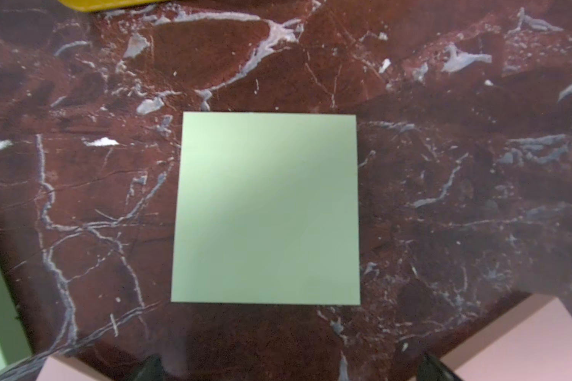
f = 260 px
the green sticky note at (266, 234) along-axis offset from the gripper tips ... 3.7 centimetres.
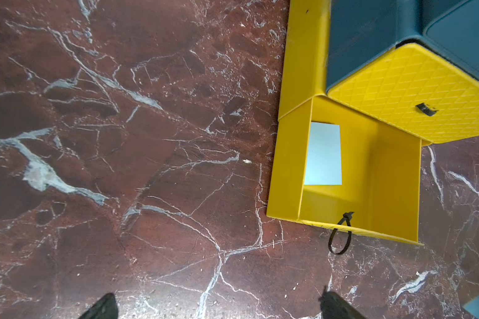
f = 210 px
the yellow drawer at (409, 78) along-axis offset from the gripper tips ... 12.0 centimetres.
